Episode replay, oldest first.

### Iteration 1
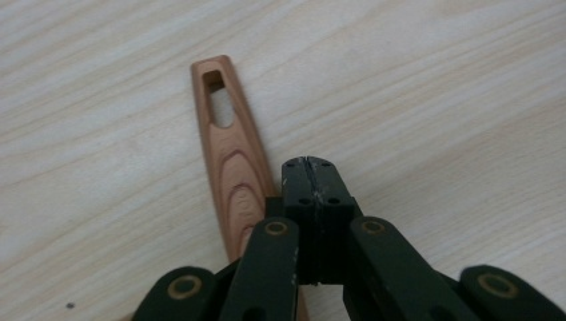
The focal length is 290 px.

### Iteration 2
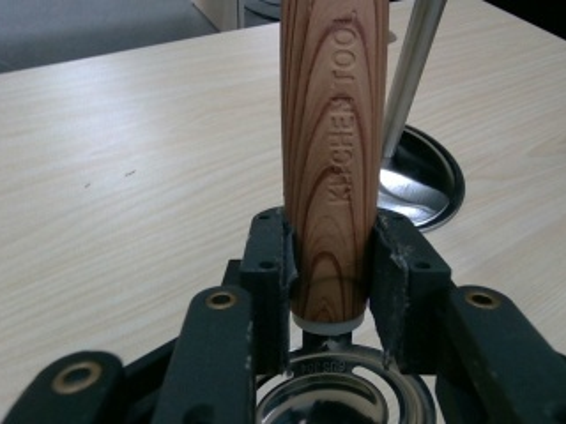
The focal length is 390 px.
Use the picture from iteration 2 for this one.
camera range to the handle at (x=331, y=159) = 0.089 meters
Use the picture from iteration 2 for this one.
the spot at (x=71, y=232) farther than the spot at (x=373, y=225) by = 0.177 meters
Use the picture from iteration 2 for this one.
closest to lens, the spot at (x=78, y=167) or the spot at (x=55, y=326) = The spot at (x=55, y=326)
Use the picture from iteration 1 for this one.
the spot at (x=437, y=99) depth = 0.123 meters
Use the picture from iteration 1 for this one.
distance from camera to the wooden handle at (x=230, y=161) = 0.113 meters
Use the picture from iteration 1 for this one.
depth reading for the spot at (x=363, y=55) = 0.122 meters
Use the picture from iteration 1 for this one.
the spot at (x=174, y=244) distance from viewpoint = 0.121 meters
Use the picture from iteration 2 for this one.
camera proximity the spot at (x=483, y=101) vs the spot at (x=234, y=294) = The spot at (x=234, y=294)
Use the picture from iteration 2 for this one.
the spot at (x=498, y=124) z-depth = 0.394 meters
